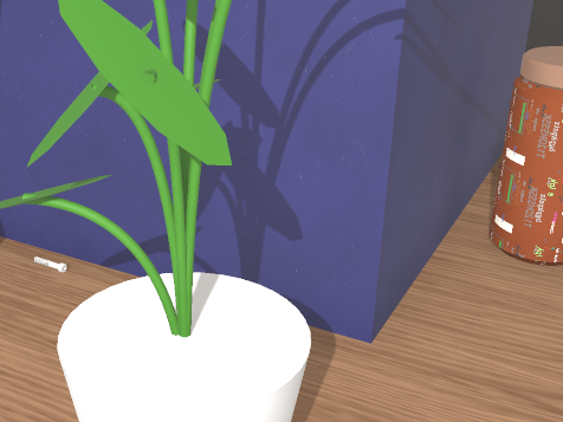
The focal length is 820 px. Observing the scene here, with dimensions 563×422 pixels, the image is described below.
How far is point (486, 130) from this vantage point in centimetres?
69.0

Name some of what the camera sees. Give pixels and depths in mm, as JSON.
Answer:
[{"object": "jar", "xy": [557, 153], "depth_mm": 549}]

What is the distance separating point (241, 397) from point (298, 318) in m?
0.058

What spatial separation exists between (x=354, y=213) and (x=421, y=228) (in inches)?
3.93

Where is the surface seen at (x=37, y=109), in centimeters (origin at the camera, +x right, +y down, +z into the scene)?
(-16.2, -6.8, 53.5)

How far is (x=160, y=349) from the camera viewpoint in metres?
0.316

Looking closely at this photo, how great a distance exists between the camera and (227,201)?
496mm

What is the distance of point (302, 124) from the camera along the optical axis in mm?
455

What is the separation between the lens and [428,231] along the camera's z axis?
0.568m

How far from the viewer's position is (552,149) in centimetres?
54.9

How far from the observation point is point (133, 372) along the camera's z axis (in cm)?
30.1

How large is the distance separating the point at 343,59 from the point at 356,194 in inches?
2.95

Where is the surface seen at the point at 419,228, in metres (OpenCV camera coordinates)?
(0.089, 0.012, 0.540)

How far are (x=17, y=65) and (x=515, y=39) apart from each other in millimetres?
422

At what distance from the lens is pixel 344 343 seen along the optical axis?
488 millimetres
